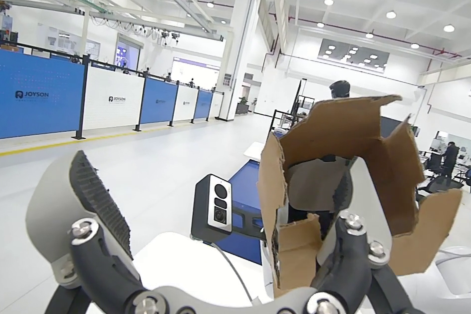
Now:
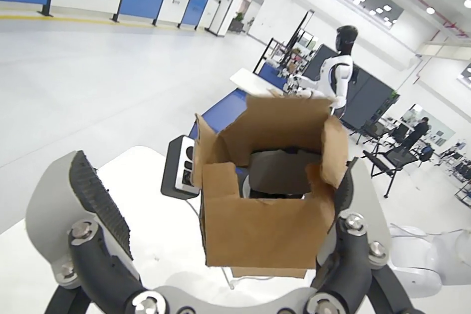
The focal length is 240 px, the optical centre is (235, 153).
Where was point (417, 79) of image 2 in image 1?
[430, 108]
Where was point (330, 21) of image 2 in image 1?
[324, 82]
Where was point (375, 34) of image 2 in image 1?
[371, 81]
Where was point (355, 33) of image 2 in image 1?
[347, 85]
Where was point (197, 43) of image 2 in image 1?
[210, 131]
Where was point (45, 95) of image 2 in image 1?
hidden
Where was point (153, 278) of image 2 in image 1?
out of view
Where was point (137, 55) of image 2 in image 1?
[159, 153]
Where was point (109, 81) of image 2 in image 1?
[136, 182]
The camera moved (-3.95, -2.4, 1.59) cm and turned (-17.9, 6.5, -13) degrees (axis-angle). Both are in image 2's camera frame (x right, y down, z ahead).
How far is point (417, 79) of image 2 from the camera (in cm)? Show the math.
In image 1: (430, 108)
Lens distortion: too large to triangulate
Depth by eye ~ 652.1 cm
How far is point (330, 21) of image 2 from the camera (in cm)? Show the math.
In image 1: (324, 82)
Lens distortion: small
Corrected for the turn = (324, 82) rotated by (17.9, -6.5, 13) degrees = (328, 18)
Shift in y = 18 - 21 = -3 px, too small to triangulate
Depth by eye ~ 665.0 cm
